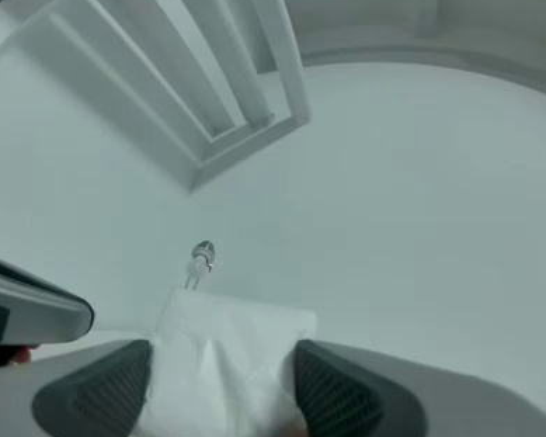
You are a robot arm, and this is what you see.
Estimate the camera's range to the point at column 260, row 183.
902 mm
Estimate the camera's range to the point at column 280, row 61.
737 mm
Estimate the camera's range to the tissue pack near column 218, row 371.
78 mm
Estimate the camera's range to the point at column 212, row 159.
1058 mm
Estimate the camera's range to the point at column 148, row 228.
772 mm
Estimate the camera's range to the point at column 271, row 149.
970 mm
